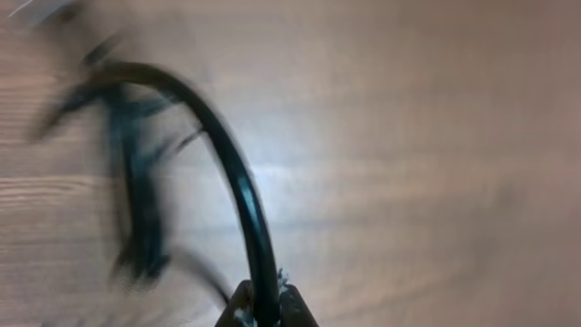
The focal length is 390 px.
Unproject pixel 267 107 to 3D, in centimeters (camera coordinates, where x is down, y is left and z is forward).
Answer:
(-7.4, 3.1, 51.9)

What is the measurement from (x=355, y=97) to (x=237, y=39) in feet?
0.595

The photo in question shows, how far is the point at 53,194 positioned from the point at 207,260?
0.194 meters

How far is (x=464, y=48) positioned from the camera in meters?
0.613

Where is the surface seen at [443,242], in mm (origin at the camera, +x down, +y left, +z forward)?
(110, -212, 553)

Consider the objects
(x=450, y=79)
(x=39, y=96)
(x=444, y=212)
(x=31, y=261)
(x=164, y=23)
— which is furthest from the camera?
(x=450, y=79)

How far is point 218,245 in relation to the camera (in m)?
0.476

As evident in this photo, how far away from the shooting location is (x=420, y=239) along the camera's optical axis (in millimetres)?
545

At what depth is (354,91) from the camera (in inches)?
21.82

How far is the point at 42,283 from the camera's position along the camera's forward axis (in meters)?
0.422

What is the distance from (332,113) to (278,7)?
16.7 centimetres

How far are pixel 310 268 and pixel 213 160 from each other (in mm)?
185

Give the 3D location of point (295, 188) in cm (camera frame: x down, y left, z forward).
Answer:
(3.2, -0.5, 51.1)

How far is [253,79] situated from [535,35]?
0.481 metres

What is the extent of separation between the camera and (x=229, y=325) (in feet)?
0.230

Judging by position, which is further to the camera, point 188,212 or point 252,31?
point 252,31

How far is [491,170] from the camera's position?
23.26 inches

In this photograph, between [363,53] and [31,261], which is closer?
[31,261]

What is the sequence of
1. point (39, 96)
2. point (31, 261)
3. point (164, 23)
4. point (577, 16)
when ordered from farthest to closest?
point (577, 16)
point (164, 23)
point (39, 96)
point (31, 261)

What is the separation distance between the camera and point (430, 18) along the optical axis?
60.6 centimetres

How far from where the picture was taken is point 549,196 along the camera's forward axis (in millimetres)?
610

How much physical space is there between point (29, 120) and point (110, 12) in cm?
16.7
